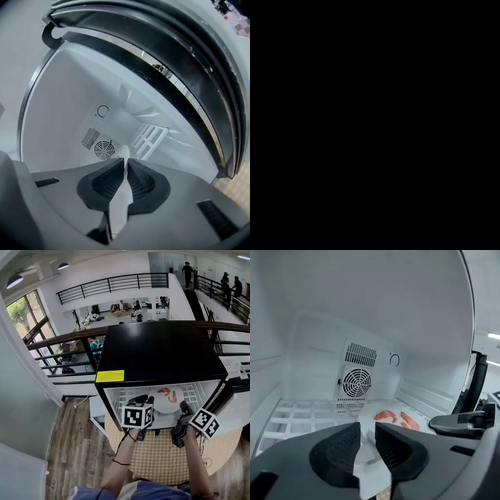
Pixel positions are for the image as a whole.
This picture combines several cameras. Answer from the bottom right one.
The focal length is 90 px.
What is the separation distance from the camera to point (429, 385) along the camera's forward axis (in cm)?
24.2

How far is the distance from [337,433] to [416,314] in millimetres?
161

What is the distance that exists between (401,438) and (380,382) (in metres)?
0.226

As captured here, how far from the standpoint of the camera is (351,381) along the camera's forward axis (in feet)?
0.700

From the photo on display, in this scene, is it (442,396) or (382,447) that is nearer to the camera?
(382,447)

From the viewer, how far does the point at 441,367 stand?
21.8 cm

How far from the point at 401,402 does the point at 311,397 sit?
0.287m

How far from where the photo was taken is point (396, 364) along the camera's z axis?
0.307m

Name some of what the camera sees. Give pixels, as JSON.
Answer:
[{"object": "wire shelf", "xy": [303, 418]}]

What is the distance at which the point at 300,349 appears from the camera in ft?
0.452

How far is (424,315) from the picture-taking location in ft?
0.302

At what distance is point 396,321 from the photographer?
0.127 meters

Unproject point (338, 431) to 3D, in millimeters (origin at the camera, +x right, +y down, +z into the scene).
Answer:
(-33, 53, 67)

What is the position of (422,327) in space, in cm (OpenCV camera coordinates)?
(7.7, -7.6, 12.1)

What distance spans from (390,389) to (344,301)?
29.5 cm

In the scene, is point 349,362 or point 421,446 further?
point 349,362

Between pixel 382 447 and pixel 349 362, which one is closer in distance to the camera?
pixel 382 447

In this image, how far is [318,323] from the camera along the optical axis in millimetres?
144
